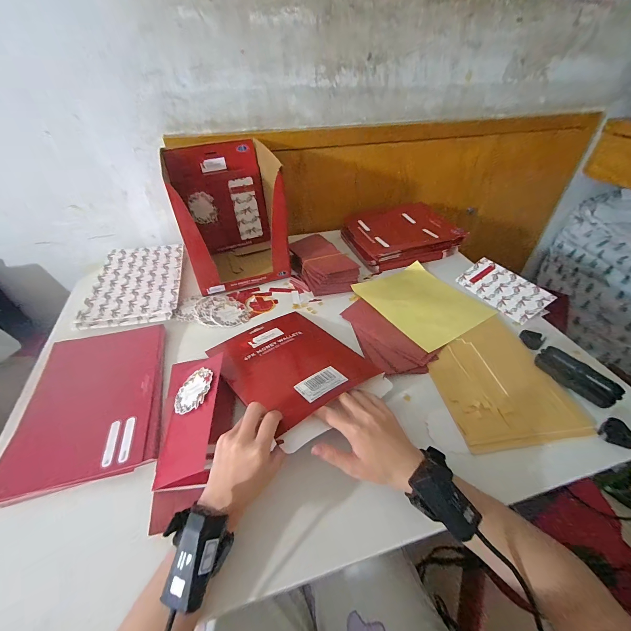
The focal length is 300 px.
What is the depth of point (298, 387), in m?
0.465
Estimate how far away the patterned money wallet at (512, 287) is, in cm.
64.7
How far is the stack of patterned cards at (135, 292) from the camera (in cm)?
65.6
